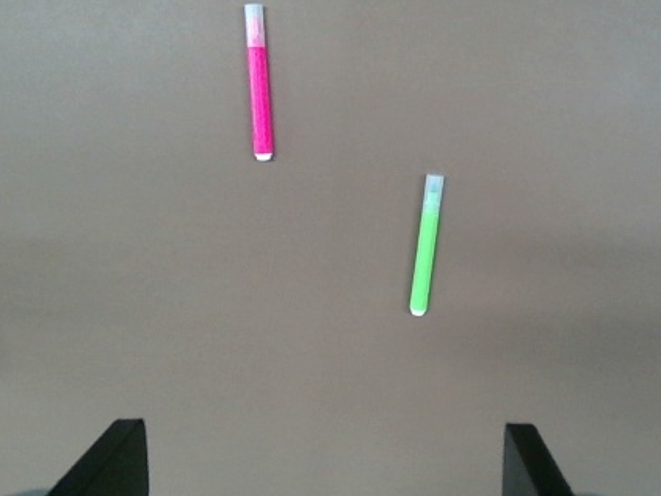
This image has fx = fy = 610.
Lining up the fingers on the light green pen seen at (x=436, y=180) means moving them 72 mm right and 49 mm up.
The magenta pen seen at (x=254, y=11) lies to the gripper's left.
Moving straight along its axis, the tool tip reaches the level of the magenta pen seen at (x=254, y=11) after 376 mm.
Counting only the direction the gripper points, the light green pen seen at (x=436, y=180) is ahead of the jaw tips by 389 mm.
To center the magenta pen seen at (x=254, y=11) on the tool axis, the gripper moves 86 mm left and 194 mm up.
